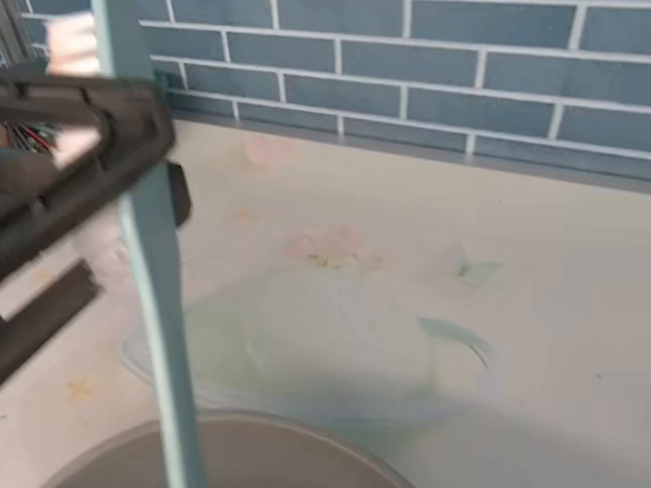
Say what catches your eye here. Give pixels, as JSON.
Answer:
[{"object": "teal brush", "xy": [158, 333]}]

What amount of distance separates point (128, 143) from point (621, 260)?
502mm

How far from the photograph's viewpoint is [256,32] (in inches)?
25.46

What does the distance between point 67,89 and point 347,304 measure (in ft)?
1.381

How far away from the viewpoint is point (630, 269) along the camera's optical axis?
21.85 inches

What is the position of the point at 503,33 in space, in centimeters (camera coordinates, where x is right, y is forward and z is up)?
(13.8, 59.3, 16.6)

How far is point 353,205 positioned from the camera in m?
0.612

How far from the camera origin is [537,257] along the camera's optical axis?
1.849 feet

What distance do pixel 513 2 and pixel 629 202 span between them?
0.584ft

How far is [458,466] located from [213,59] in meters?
0.450

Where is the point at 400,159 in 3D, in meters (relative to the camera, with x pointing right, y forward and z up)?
(0.063, 0.654, 0.077)

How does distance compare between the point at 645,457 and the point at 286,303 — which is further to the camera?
the point at 286,303

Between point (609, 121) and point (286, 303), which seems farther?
point (609, 121)

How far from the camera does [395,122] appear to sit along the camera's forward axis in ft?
2.219

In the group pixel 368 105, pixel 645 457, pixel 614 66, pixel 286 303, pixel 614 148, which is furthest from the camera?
pixel 368 105

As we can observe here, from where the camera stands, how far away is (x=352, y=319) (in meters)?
0.520

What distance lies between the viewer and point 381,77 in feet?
2.112

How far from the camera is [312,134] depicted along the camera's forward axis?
27.47 inches
